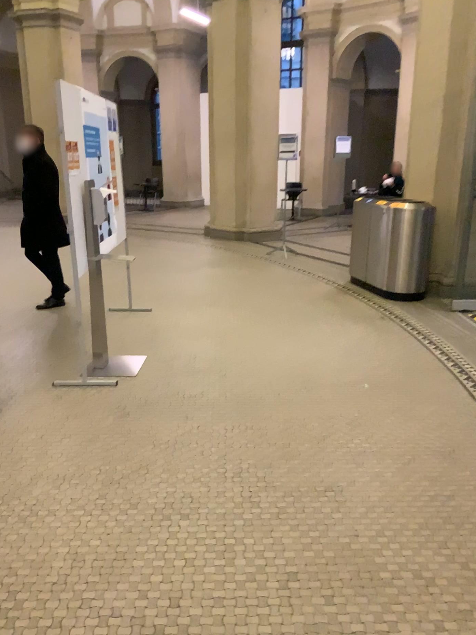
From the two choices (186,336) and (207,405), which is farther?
(186,336)

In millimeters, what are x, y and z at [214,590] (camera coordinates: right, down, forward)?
(-83, 988, 1986)

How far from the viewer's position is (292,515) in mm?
2390

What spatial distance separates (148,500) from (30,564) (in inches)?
22.1

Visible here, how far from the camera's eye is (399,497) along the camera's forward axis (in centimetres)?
250

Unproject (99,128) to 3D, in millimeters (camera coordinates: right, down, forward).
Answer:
(-1012, -1382, 3966)

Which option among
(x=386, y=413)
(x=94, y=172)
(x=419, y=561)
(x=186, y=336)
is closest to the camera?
(x=419, y=561)

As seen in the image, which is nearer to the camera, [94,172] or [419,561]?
[419,561]

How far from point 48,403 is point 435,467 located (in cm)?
230

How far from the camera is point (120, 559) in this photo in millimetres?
2129

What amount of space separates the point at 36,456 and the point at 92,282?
1.35 meters

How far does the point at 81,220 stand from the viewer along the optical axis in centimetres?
371

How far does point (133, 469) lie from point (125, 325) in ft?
7.49

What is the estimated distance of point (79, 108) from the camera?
12.9ft

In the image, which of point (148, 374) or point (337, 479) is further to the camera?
point (148, 374)

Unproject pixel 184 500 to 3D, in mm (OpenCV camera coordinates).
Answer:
(-245, 834, 2492)

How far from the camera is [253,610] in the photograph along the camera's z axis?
1.90 meters

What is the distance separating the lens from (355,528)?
7.56ft

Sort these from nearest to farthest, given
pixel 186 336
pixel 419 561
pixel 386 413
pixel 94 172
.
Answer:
1. pixel 419 561
2. pixel 386 413
3. pixel 94 172
4. pixel 186 336

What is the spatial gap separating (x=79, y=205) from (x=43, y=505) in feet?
6.71

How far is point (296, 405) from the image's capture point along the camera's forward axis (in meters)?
3.42

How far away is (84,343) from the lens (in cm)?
448

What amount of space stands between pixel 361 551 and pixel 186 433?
123cm
